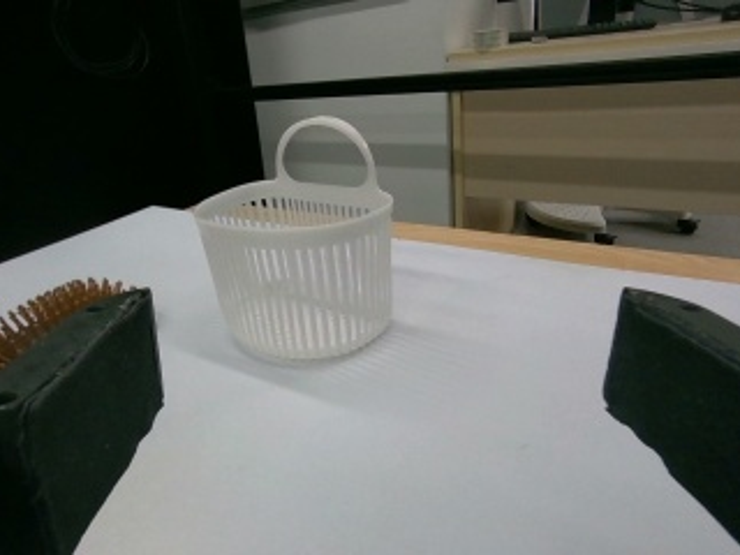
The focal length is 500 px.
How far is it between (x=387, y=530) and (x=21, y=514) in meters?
0.180

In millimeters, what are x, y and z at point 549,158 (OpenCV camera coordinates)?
(488, -326, 1407)

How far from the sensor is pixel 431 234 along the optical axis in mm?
548

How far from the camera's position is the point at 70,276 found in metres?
0.499

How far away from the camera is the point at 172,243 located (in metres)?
0.562

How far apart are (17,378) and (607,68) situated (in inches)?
44.26

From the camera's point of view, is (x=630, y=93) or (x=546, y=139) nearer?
(x=630, y=93)

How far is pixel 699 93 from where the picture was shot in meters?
1.171

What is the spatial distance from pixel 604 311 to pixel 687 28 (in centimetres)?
113.9

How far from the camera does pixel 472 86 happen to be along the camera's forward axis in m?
1.125

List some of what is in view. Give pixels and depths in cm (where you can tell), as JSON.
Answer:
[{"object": "white slatted basket", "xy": [297, 271], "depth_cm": 29.4}, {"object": "hairbrush", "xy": [24, 322]}]

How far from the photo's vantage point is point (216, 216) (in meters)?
0.357

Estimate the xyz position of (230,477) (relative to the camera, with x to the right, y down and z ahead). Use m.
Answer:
(-0.069, 0.099, 0.243)

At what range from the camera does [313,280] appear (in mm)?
298

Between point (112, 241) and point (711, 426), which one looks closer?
point (711, 426)

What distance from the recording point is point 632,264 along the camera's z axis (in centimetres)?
45.3

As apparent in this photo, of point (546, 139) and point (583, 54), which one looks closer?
point (583, 54)

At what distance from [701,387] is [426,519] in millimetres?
167
